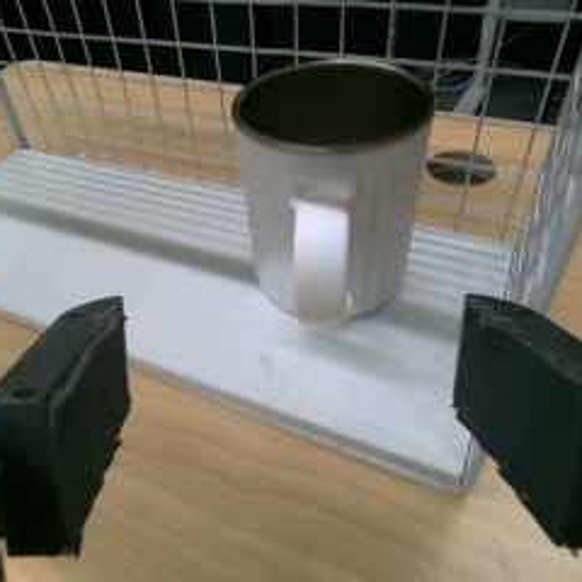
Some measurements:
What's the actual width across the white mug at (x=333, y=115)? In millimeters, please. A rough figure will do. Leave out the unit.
76
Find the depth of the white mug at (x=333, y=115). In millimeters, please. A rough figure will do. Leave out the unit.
267
